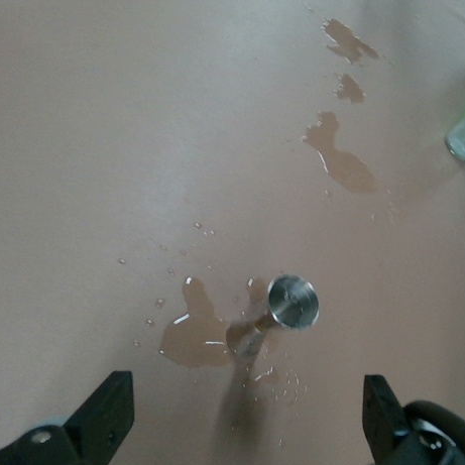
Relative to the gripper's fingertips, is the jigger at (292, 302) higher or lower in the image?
Higher
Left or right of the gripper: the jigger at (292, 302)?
Right
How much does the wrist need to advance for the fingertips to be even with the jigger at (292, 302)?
17 centimeters
